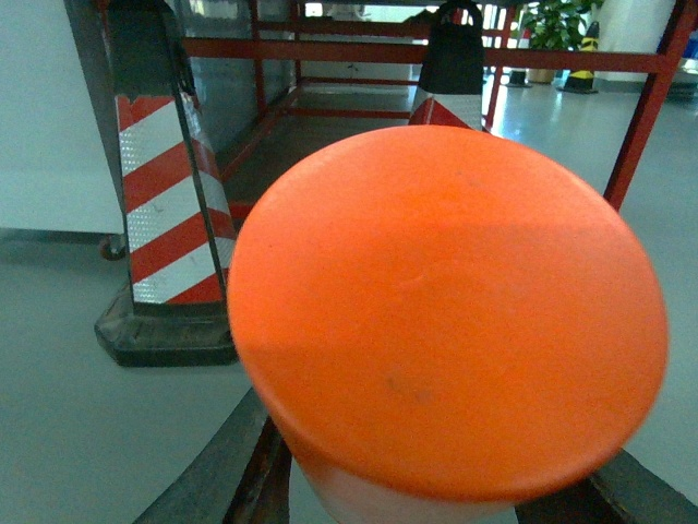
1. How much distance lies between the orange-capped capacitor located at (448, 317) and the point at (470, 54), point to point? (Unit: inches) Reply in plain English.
The distance of the orange-capped capacitor located at (448, 317) from the point at (470, 54) is about 32.7 inches.
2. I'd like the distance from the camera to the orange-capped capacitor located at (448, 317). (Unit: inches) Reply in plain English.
From where the picture was taken, the orange-capped capacitor located at (448, 317) is about 2.8 inches away.
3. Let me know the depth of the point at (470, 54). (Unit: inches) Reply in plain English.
The camera depth at the point at (470, 54) is 30.6 inches.
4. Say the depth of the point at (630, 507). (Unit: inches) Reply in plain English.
Looking through the camera, the point at (630, 507) is about 2.5 inches away.
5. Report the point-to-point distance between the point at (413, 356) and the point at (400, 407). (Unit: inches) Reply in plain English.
The point at (413, 356) and the point at (400, 407) are 0.3 inches apart.
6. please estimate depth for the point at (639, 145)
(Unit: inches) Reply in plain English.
Seen from the camera, the point at (639, 145) lies at a depth of 43.4 inches.
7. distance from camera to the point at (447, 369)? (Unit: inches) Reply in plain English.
Seen from the camera, the point at (447, 369) lies at a depth of 2.7 inches.
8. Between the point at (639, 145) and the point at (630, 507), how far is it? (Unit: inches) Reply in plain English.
The Euclidean distance from the point at (630, 507) to the point at (639, 145) measures 50.9 inches.
